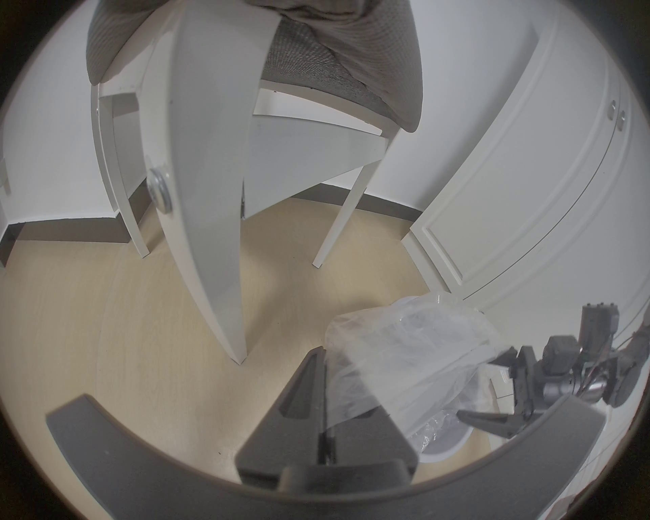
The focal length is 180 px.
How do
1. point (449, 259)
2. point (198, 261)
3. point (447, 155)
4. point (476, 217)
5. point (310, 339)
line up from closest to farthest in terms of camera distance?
point (198, 261)
point (310, 339)
point (476, 217)
point (449, 259)
point (447, 155)

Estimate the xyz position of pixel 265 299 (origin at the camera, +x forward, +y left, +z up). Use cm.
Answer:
(41.0, 14.5, -9.5)

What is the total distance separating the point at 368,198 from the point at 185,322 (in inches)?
34.28

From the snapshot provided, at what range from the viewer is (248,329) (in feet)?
1.148

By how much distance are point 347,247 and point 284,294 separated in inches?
12.47

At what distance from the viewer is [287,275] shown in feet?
1.568

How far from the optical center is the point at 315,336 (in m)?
0.400

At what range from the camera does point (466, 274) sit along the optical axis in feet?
1.775

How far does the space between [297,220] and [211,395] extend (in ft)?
1.887

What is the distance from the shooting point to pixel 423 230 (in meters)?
0.711

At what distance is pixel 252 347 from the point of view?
331 mm

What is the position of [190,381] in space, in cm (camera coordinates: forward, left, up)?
(23.9, 25.5, -22.9)

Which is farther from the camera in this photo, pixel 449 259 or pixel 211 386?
pixel 449 259

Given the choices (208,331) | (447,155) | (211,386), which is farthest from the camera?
(447,155)

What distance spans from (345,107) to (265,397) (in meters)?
0.569

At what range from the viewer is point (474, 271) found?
511 millimetres

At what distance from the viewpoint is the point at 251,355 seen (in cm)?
32.0

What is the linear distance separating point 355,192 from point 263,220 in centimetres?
35.1

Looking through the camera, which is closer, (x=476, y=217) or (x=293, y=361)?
(x=293, y=361)

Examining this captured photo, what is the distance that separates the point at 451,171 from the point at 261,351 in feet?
3.880

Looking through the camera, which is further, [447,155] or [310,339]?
[447,155]

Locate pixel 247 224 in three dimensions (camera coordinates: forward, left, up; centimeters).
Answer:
(53.4, 25.1, 11.5)

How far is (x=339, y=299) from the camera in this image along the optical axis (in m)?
0.493
